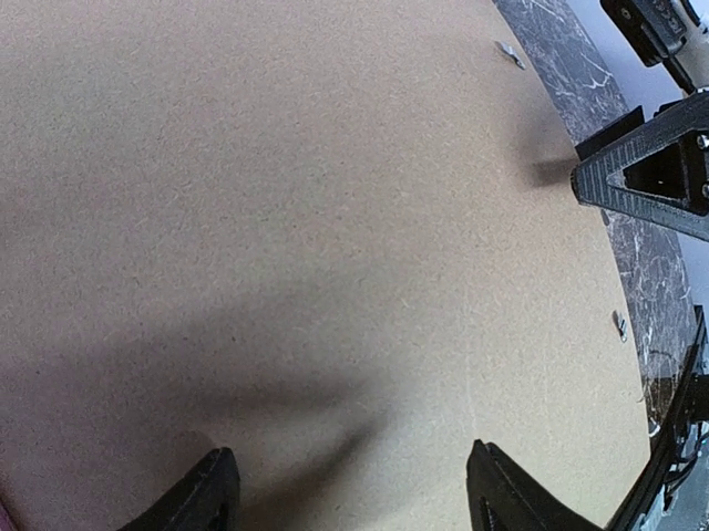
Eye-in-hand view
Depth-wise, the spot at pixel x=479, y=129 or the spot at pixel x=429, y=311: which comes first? I'd say the spot at pixel x=429, y=311.
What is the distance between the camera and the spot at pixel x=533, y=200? 16.7 cm or so.
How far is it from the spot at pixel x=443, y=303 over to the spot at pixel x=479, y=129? My estimate is 8.4 cm.
